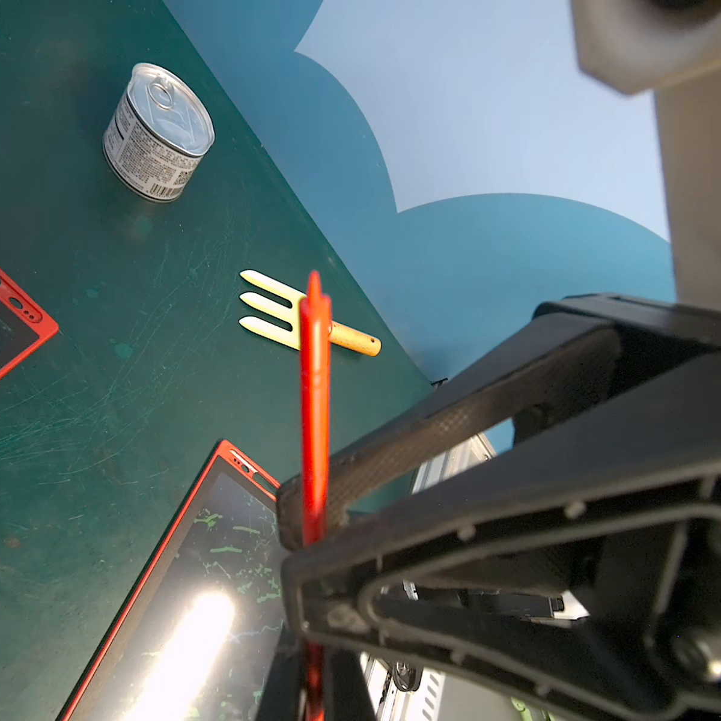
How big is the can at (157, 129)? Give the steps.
Physical size ≈ 9.3 cm
Edges: (125, 182), (185, 84)
Apparent size = √((185 - 125)² + (182 - 84)²) = 115 px
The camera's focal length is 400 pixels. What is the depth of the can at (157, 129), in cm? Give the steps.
Depth = focal length · physical size / apparent size = 400 · 9.3 / 115 = 32.3 cm
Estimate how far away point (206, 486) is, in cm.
31.9
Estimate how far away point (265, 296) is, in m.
0.424
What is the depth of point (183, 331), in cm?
34.4
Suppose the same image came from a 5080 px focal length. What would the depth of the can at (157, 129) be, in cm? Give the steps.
Depth = focal length · physical size / apparent size = 5080 · 9.3 / 115 = 410.8 cm
